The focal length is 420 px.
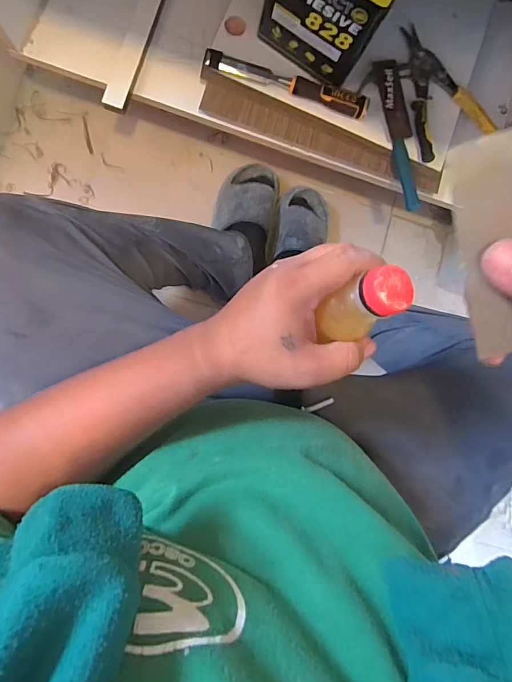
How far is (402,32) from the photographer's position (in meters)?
0.662

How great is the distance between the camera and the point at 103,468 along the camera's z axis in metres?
0.324

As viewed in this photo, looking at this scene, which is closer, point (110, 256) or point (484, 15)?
point (110, 256)

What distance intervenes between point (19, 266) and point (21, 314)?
50 millimetres

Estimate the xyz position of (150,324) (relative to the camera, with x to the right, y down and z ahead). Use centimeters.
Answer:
(-11.9, -2.3, 47.0)

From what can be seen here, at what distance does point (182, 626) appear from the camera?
0.206m

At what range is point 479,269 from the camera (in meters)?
0.207

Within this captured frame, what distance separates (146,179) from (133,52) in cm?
23.3

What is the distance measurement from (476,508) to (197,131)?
2.527ft

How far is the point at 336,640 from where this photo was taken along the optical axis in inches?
9.26

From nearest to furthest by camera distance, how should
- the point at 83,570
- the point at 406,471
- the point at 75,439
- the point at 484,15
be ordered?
the point at 83,570 < the point at 75,439 < the point at 406,471 < the point at 484,15

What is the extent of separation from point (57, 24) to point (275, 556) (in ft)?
2.682

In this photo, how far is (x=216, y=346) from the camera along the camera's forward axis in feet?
0.971

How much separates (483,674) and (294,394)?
11.44 inches

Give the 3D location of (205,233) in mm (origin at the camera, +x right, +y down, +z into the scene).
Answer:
(-85, -185, 675)

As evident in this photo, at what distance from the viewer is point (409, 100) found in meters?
0.666

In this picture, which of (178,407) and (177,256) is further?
(177,256)

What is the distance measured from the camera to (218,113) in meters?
0.657

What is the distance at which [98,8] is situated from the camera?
24.63 inches

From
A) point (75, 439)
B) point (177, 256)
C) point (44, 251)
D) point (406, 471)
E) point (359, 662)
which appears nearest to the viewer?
point (359, 662)

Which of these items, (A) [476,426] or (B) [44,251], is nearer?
(B) [44,251]

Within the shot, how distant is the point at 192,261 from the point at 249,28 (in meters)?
0.406

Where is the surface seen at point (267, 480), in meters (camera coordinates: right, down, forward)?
(0.009, 0.094, 0.310)
